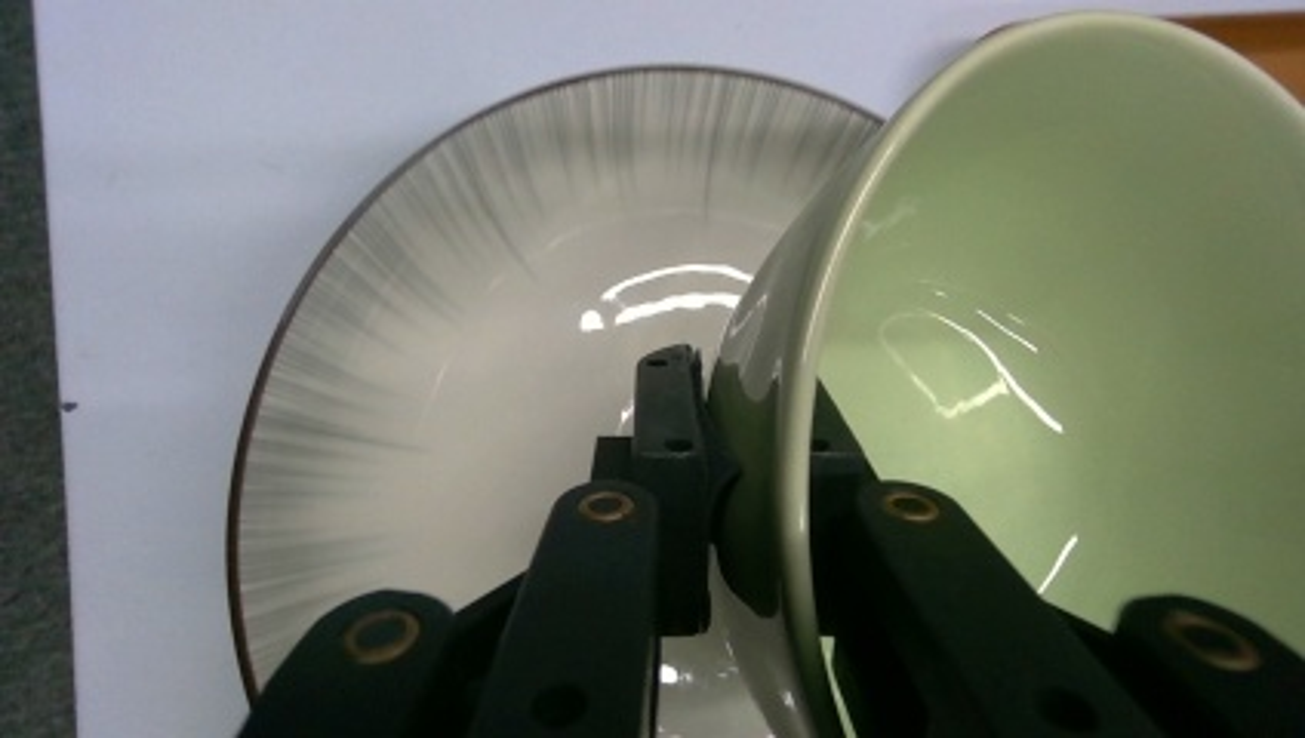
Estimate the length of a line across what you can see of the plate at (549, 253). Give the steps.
Actual span ≈ 14.2 cm
Edges: (232, 613), (732, 70)
Span in the image = sqrt((732 - 232)^2 + (613 - 70)^2) = 738 px
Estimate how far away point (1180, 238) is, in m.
0.105
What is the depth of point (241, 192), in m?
0.148
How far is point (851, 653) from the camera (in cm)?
7.1
